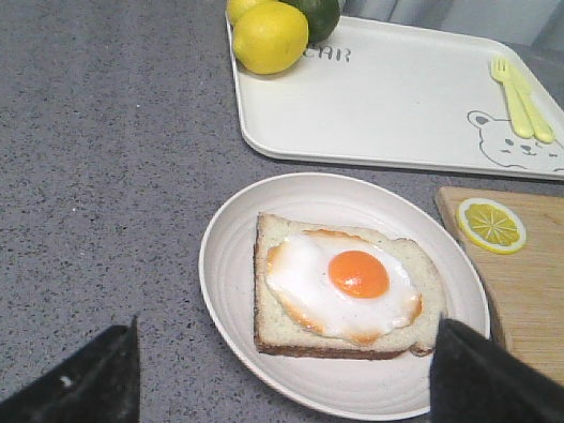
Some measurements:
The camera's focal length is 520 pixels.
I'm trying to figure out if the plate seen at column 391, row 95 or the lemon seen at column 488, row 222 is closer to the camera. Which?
The lemon.
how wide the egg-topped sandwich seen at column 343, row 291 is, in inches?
Approximately 5.3 in.
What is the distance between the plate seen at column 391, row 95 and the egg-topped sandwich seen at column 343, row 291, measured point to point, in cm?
Approximately 30.0 cm.
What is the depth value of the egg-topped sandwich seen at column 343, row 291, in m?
Approximately 0.342 m.
